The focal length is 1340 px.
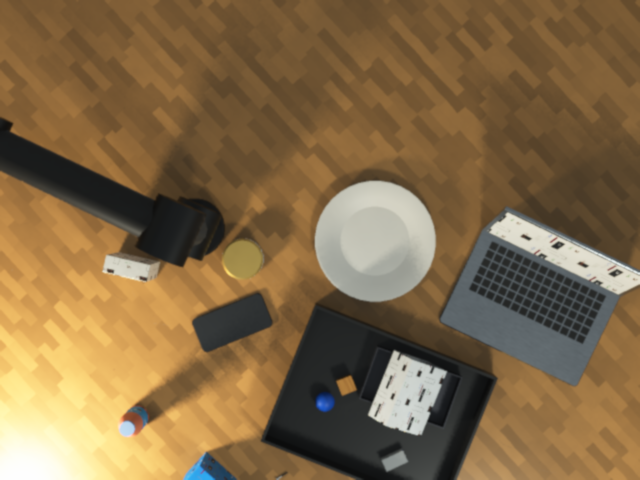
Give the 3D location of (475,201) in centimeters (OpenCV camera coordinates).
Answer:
(32.4, -8.0, 278.6)

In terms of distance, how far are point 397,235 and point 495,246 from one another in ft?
0.670

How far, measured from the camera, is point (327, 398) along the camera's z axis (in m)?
2.756

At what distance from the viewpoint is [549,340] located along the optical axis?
2780 mm

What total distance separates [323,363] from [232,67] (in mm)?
645

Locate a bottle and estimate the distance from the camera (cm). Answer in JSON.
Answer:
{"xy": [133, 421], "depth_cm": 266.4}

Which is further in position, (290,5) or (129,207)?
(290,5)

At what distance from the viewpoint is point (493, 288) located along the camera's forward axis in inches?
109.33

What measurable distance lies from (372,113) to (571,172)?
1.418 ft

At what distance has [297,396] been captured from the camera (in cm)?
279.2

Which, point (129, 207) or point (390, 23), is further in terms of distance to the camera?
point (390, 23)

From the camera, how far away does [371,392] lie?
2789mm

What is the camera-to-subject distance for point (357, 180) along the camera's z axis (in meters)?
2.785

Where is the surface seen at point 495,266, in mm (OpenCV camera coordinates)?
(364, 55, 2776)

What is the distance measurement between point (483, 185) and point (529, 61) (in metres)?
0.275

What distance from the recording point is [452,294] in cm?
277.8

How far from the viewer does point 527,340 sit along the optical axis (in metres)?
2.780

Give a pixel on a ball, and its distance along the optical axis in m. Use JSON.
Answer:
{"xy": [324, 401], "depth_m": 2.753}
